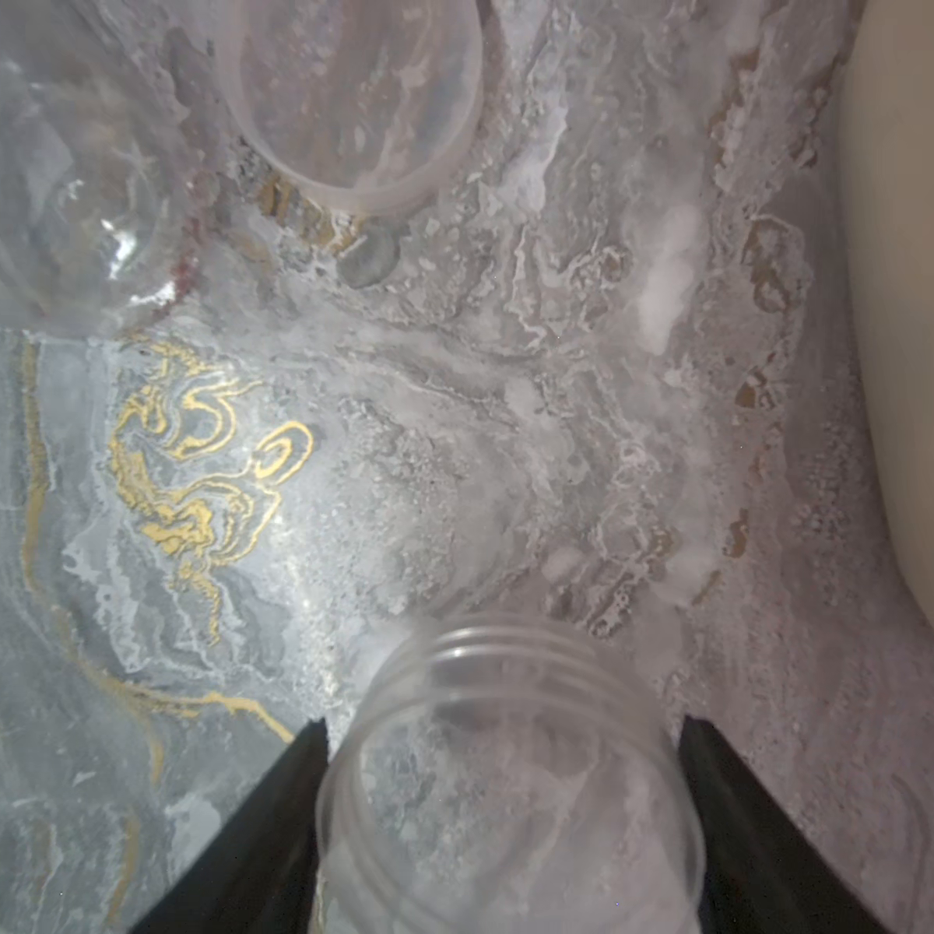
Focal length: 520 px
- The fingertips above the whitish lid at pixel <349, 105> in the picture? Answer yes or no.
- No.
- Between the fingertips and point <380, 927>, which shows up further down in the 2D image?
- In the 2D image, point <380, 927> appears further down.
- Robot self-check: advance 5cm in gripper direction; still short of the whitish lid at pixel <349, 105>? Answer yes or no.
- yes
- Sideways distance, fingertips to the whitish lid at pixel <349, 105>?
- Estimate: 0.035m left.
